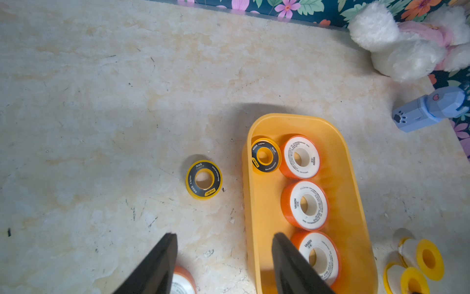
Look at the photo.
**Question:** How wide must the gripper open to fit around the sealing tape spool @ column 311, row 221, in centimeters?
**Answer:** 7.3 centimeters

